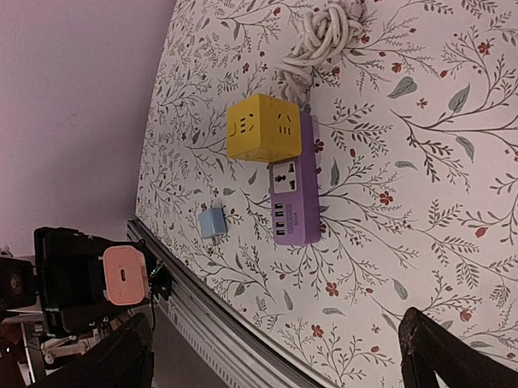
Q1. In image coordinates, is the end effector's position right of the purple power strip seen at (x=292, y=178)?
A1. nope

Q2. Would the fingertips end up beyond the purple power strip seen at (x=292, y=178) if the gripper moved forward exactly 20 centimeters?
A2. nope

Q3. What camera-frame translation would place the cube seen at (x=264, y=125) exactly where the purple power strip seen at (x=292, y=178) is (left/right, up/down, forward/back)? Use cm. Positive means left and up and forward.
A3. [-3.0, -5.1, 4.7]

